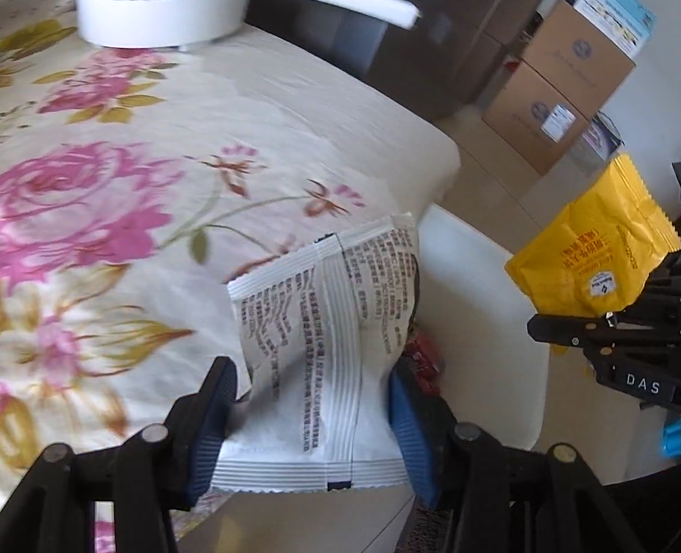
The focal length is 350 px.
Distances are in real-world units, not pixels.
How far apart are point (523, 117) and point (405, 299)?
1.260 metres

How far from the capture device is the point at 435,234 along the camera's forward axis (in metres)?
0.382

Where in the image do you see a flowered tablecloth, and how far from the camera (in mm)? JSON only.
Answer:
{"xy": [107, 159], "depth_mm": 201}

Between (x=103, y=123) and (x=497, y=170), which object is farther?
(x=497, y=170)

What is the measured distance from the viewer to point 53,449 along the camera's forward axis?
0.056 meters

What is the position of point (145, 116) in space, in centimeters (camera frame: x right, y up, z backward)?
(-15.7, 13.4, -23.3)

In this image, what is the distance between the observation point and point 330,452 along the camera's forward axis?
4.14 inches

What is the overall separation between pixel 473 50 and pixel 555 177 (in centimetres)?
74.2

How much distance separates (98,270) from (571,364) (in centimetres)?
93.6

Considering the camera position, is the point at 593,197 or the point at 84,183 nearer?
the point at 593,197

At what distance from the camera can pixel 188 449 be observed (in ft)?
0.221

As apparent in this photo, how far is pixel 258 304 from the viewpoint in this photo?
11.2 cm

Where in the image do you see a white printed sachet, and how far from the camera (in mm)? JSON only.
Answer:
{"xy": [325, 340], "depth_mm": 111}

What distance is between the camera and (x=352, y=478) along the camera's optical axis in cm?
10.5

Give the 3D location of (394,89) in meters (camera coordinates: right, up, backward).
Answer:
(0.106, 0.346, -0.579)

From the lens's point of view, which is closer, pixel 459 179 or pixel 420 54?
pixel 420 54

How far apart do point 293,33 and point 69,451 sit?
633 millimetres

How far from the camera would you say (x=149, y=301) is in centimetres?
16.7

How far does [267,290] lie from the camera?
0.370ft
